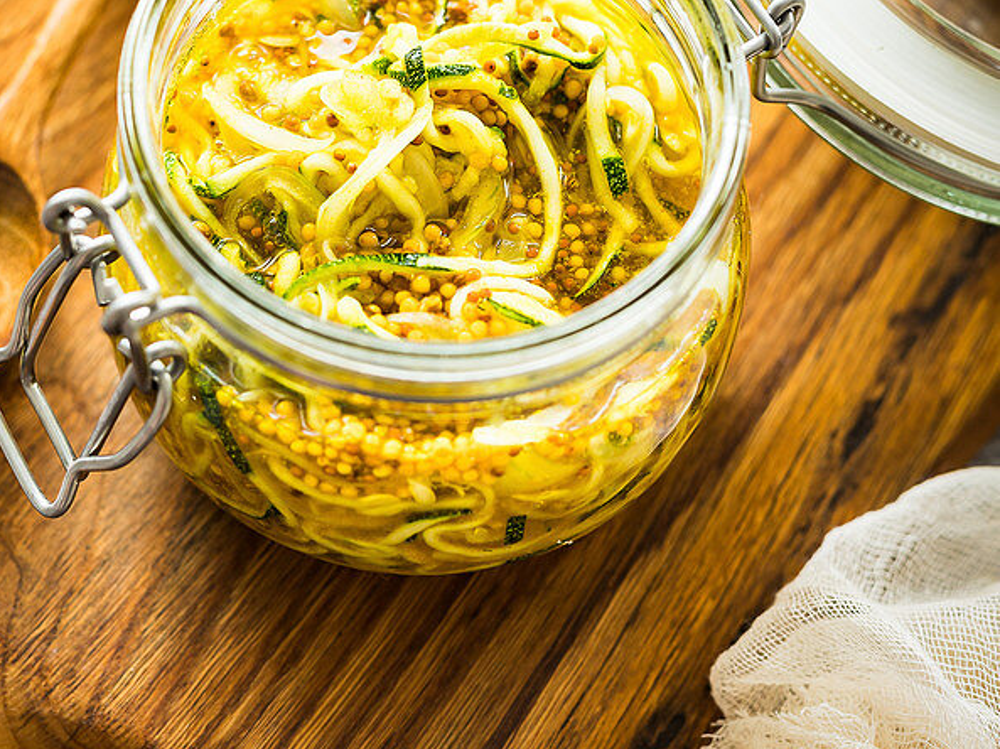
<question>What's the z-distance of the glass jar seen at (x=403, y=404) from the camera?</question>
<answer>The depth is 334 mm.</answer>
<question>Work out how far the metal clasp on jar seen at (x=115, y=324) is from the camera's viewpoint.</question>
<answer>It's roughly 332 mm from the lens.</answer>
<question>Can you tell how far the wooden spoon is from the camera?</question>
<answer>It's roughly 428 mm from the lens.</answer>
